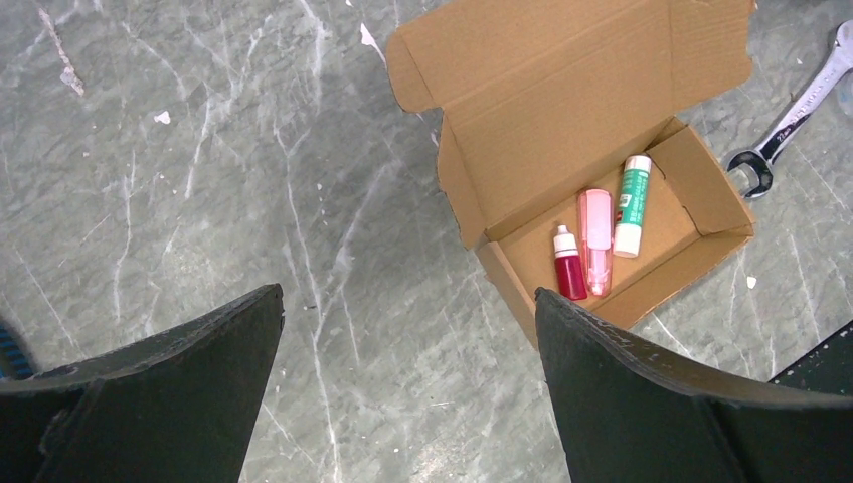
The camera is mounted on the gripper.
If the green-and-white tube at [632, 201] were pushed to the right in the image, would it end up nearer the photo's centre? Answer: no
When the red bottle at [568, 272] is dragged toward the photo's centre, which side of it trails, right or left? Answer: right
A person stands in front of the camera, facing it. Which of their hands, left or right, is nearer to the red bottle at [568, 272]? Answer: left
